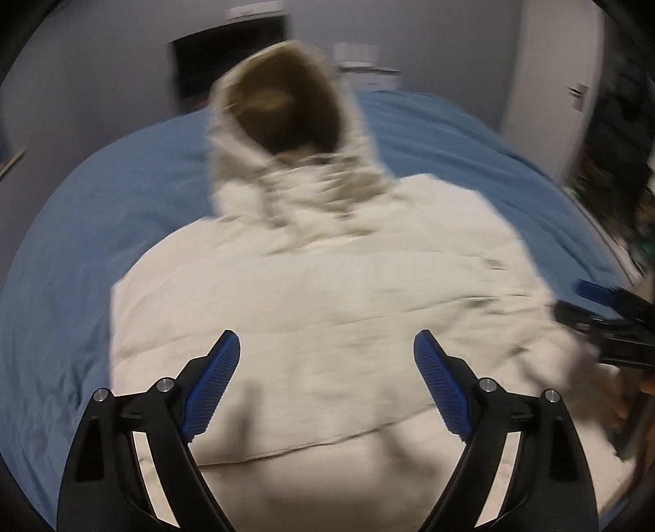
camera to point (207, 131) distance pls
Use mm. Roughly 565 mm
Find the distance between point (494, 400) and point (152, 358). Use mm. Roughly 264 mm
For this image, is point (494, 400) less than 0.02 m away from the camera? Nope
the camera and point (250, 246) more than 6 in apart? Yep
